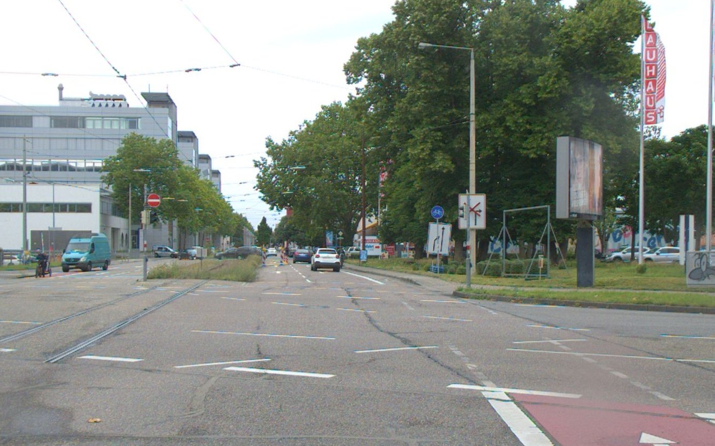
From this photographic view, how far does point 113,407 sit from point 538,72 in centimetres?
5091

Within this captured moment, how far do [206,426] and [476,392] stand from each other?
3.07 m

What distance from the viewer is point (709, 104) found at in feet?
114

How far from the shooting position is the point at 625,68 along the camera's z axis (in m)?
54.2

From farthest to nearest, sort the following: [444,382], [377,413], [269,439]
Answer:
[444,382]
[377,413]
[269,439]

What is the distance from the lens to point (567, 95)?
182ft

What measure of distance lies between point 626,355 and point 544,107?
46.3 meters

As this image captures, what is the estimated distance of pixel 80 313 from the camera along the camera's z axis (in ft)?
66.9

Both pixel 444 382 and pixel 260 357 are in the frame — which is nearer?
pixel 444 382

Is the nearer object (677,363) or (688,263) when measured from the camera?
(677,363)

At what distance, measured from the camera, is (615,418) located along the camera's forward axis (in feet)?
25.7

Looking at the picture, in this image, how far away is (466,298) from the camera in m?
27.7

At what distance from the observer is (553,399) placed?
8760 millimetres

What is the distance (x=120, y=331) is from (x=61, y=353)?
3.24 m

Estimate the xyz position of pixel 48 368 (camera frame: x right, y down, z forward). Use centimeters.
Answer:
(-395, 178, 1086)

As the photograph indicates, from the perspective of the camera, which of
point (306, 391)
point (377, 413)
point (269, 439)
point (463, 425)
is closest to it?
point (269, 439)

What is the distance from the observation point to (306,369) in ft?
35.8

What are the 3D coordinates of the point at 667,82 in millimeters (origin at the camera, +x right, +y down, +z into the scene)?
(14304, -6161, 39951)

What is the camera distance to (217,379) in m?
9.98

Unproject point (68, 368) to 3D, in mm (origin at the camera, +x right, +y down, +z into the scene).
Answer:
(-3695, 1773, 10839)

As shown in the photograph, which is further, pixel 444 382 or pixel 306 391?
pixel 444 382

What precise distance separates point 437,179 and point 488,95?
7322 mm

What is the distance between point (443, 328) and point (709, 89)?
75.3 feet
